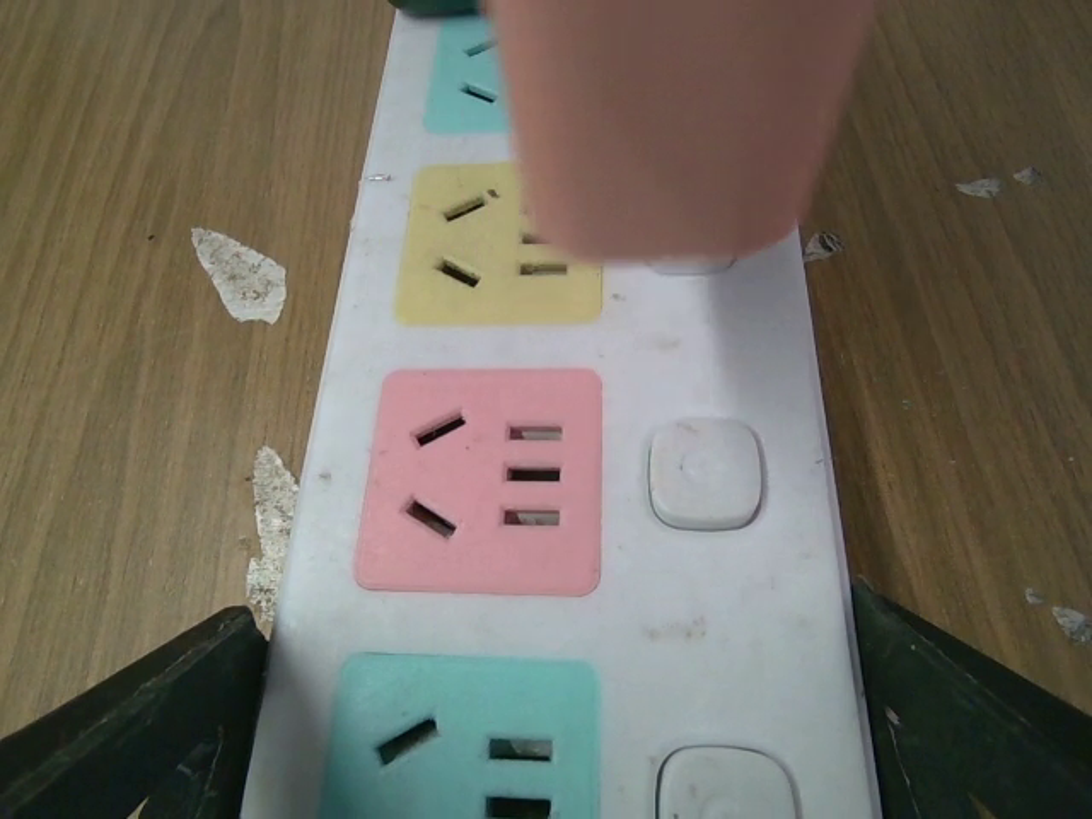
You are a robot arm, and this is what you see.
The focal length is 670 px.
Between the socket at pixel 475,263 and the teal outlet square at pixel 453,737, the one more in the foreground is the teal outlet square.
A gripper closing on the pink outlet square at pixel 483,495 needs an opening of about 33 mm.
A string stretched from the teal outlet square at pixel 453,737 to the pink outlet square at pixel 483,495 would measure 31 mm.
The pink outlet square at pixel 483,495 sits 94 mm from the camera.
